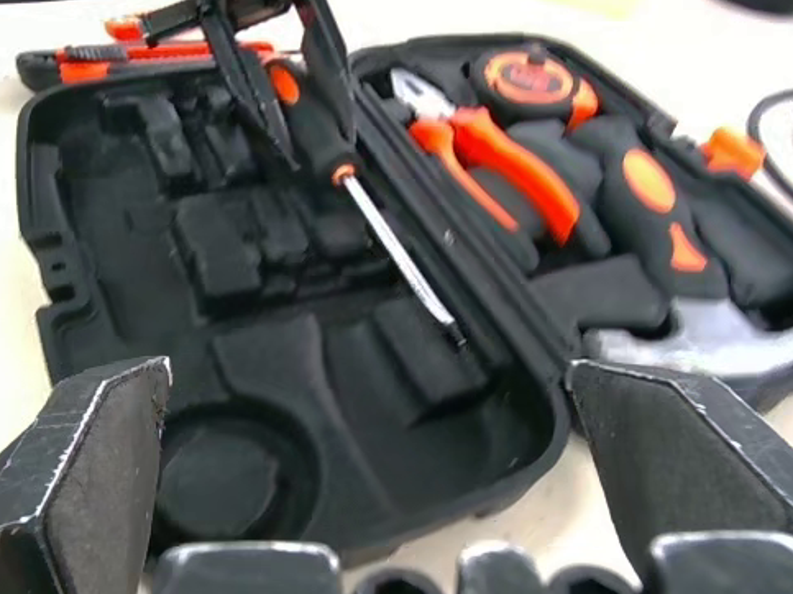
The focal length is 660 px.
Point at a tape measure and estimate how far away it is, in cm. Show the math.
Position in the image: (524, 84)
Edge pixels: (473, 84), (591, 87)
Apparent size = √((591 − 473)² + (87 − 84)²) = 118 px
Actual size ≈ 6.1 cm
Depth = focal length × actual size ÷ apparent size = 660 × 6.1 ÷ 118 = 34.1 cm
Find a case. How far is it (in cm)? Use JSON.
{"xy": [327, 420], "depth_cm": 19.2}
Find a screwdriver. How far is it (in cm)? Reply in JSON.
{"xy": [327, 153], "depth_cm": 26.6}
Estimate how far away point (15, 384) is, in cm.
22.3
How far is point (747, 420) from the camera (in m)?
0.068
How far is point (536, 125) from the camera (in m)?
0.309
